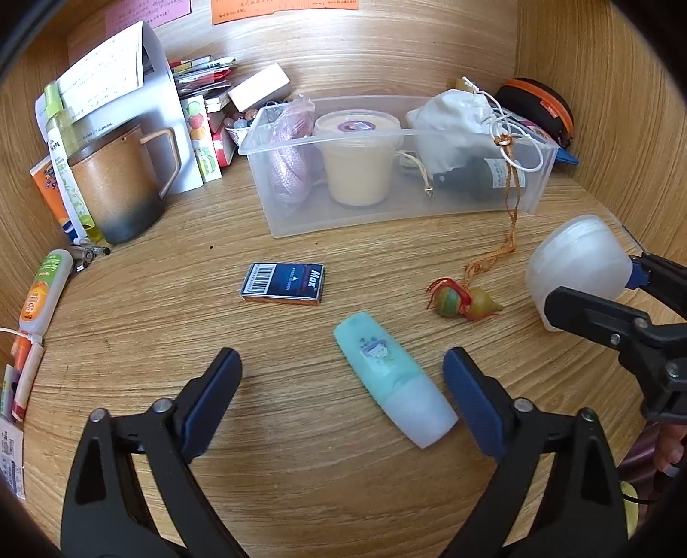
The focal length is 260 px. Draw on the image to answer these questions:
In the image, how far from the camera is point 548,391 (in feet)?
0.331

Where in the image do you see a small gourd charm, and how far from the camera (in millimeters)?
(464, 300), 127 millimeters

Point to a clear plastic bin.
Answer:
(386, 214)

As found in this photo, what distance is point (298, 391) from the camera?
0.377ft

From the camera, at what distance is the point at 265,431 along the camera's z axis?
0.101 meters

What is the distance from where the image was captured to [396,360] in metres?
0.108

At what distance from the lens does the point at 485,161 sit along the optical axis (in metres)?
0.165

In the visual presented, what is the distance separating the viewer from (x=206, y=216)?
0.726ft

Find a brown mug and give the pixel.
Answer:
(117, 189)

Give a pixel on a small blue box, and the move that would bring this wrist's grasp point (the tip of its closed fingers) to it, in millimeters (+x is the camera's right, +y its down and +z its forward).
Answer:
(283, 284), offset (-35, -31, 20)

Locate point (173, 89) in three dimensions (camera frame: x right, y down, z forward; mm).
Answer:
(-172, -192, 174)

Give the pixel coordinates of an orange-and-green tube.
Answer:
(44, 292)

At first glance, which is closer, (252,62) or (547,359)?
(547,359)

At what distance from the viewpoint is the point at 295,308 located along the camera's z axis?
14.9 cm

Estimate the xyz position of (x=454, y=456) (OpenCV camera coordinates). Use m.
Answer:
(0.049, 0.078, 0.088)

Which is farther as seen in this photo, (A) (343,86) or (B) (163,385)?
(A) (343,86)

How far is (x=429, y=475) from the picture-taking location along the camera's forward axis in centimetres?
8.4

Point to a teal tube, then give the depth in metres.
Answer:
[393, 378], 0.102 metres

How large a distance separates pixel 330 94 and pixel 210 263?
1.041 feet

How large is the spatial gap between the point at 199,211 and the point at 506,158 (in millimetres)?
270

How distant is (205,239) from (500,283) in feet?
0.751

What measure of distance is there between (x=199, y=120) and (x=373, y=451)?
32.8 cm

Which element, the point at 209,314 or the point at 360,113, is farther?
the point at 360,113
